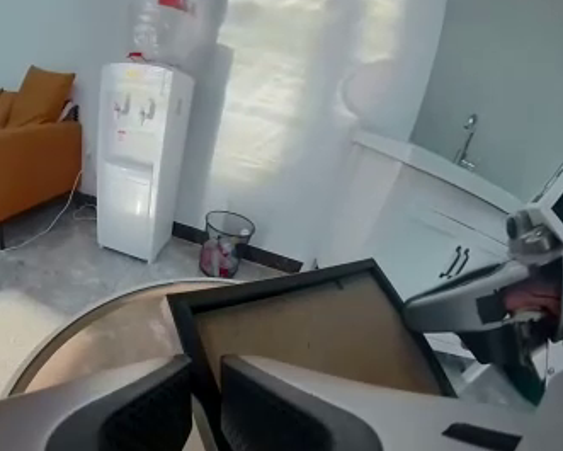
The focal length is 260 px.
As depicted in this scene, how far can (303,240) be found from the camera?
1.404m

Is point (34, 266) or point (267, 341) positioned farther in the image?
point (34, 266)

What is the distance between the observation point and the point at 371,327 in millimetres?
180

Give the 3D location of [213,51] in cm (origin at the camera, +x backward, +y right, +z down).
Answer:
(-102.0, -26.3, -79.9)

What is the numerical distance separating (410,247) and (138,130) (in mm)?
1065

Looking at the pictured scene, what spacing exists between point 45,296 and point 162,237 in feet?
2.078

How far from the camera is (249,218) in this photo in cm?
135.2

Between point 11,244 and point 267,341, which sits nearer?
point 267,341

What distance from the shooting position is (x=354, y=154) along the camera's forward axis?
1179 mm

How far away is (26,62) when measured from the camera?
0.911 metres

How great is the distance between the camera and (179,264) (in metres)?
1.211

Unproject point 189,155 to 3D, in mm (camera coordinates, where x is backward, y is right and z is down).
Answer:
(-1212, -448, -360)

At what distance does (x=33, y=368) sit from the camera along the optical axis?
0.200 meters

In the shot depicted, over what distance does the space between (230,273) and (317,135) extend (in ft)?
2.553

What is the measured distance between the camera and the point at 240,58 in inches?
41.00

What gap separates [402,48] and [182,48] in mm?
952

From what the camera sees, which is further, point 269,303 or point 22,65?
point 22,65

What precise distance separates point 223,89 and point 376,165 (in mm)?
739

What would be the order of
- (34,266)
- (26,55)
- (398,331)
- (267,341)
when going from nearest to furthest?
1. (267,341)
2. (398,331)
3. (34,266)
4. (26,55)

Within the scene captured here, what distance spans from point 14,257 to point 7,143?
1.792 ft

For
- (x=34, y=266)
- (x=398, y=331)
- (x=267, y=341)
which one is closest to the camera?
(x=267, y=341)

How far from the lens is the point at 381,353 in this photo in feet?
0.570

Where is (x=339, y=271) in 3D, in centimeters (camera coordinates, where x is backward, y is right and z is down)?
(-18.4, 4.1, 3.2)
